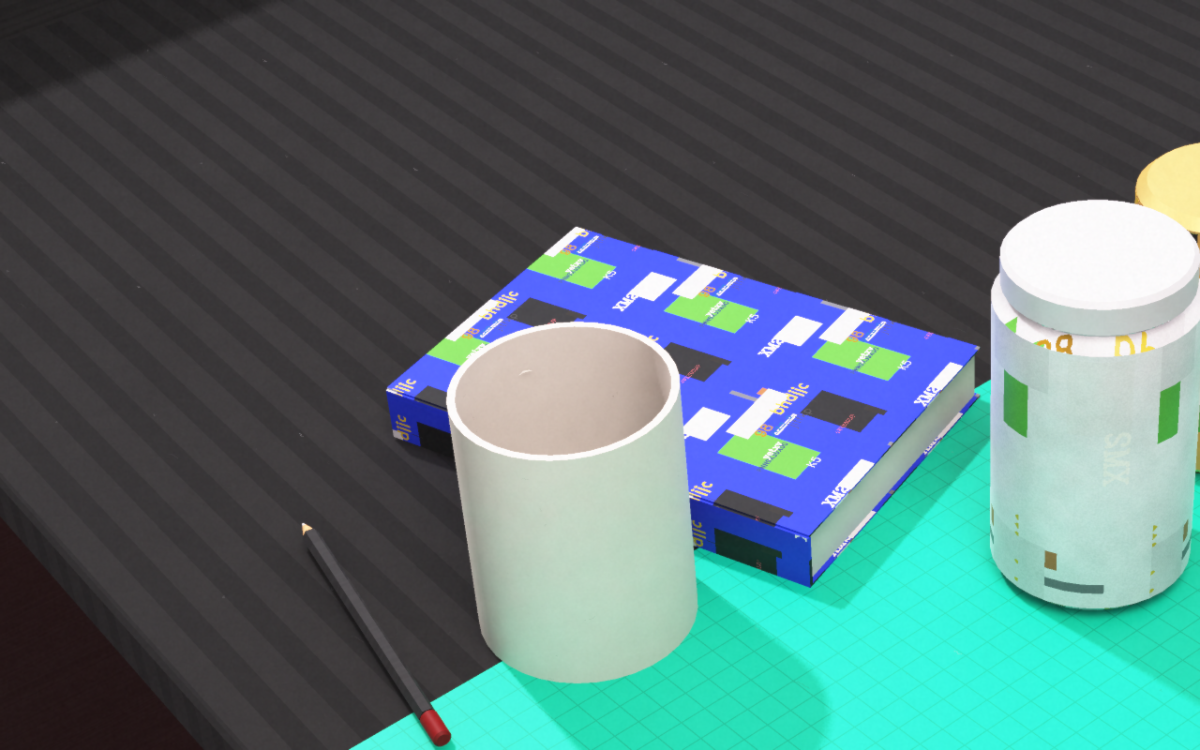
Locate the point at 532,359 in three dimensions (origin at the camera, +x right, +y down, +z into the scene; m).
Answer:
(-0.026, -0.006, 0.976)

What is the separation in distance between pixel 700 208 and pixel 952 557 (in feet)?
0.949

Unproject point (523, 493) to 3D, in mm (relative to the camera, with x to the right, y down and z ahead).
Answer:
(-27, 43, 915)

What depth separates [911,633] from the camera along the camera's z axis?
3.189 feet

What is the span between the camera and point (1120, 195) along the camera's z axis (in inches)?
47.72

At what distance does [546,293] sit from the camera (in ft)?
3.727

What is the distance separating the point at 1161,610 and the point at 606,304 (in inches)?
11.35

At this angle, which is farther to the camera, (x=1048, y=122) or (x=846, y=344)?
(x=1048, y=122)

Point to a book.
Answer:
(754,393)

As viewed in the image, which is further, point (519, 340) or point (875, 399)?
point (875, 399)

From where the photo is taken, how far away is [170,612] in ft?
3.352

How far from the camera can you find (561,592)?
3.081 feet

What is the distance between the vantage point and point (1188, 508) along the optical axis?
3.156 ft

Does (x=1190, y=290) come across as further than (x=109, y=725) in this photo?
No

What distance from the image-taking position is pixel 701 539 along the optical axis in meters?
1.021

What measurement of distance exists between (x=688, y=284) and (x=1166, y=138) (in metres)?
0.277

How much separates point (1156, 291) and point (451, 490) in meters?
0.322

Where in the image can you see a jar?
[1094, 403]

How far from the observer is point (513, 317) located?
1.123 meters
